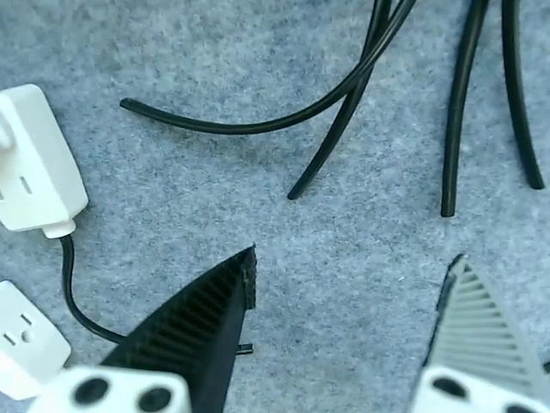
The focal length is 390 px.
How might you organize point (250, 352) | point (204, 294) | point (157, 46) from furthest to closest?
point (250, 352) → point (157, 46) → point (204, 294)

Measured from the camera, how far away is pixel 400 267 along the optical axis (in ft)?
0.56

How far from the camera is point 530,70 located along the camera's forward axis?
138 mm

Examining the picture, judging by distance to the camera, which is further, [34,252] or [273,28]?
[34,252]

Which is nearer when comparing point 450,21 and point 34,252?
point 450,21

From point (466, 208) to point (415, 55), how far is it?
0.210 feet

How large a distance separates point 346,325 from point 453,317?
9.3cm

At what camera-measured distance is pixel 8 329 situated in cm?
17.4

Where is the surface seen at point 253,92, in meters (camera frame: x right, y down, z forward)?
(-0.008, -0.044, 0.146)

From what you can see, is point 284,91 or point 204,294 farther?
point 284,91

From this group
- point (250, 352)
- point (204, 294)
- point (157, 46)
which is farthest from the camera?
point (250, 352)

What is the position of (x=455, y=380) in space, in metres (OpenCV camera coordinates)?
(0.035, 0.033, 0.075)

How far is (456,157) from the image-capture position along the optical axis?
0.14 m

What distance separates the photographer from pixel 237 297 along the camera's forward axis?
11.3 centimetres

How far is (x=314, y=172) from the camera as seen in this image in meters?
0.15

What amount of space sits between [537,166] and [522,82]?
1.32 inches

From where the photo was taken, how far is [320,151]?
14.5 cm

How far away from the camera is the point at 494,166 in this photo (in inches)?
5.97

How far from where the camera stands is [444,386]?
0.246ft

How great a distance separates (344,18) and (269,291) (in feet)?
0.38

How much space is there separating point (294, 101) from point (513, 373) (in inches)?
4.23

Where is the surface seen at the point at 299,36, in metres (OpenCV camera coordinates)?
(0.009, -0.060, 0.136)

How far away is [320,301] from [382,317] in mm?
30
